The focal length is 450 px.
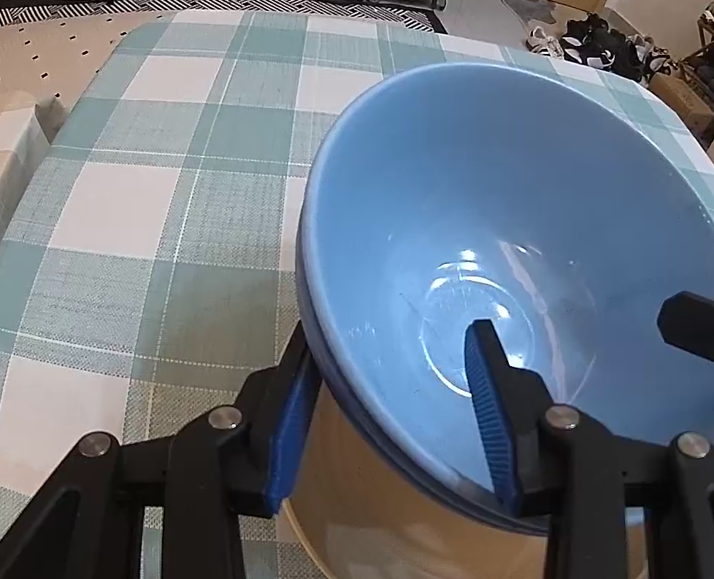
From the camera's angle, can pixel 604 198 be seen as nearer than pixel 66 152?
Yes

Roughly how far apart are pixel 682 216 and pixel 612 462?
18.2 cm

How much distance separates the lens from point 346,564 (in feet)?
0.655

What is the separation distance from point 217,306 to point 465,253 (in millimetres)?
160

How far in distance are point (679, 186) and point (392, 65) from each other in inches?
15.22

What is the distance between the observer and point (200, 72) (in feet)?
1.353

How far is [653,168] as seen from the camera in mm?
188

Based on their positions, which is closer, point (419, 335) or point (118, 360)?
point (419, 335)

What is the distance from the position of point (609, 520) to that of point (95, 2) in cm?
238.6

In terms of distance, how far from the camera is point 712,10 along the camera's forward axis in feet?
4.051

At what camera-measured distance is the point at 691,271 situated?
0.589 ft

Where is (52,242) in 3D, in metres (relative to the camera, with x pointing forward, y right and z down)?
(0.277, -0.227, -0.024)

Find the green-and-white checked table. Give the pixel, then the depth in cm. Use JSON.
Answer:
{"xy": [152, 196], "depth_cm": 31.7}

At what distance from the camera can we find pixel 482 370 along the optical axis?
0.104m

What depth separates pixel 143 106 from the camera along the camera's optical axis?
1.213ft

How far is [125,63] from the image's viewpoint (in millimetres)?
405

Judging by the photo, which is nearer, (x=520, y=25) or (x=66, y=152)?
(x=66, y=152)

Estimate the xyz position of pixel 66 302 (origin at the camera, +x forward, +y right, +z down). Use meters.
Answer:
(0.257, -0.196, 0.017)

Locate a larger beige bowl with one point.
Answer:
(408, 561)
